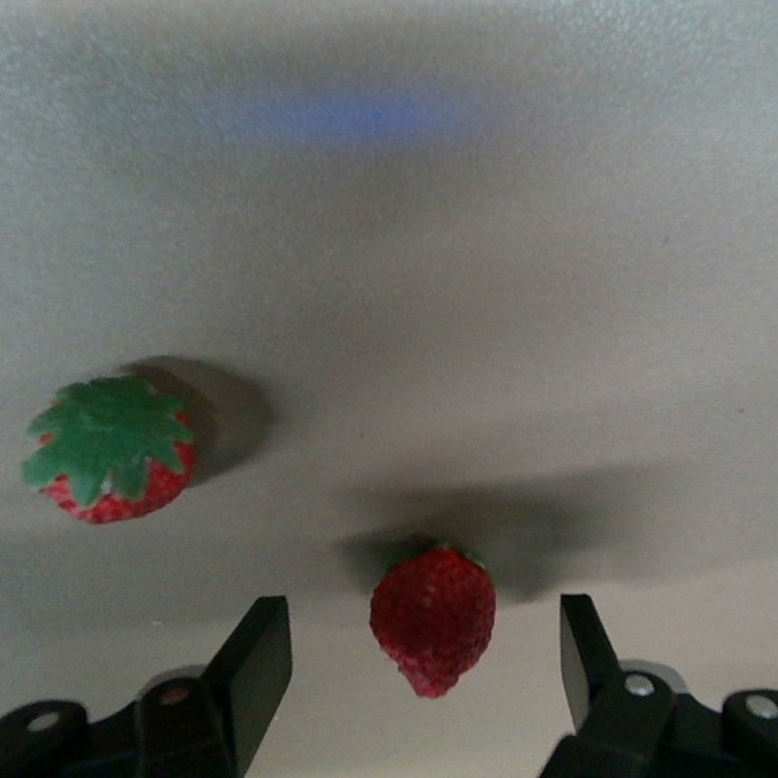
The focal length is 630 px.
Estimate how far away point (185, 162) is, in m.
0.118
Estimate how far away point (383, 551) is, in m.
0.167
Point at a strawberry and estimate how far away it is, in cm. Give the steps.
Position in the image: (431, 619)
Endpoints: (397, 562), (476, 663)
Apparent span = sqrt((476 - 397)^2 + (663 - 562)^2) = 128 px
Physical span: about 3.1 cm
Distance = focal length * physical span / apparent span = 630 * 3.1 / 128 = 15.3 cm
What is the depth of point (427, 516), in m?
0.161
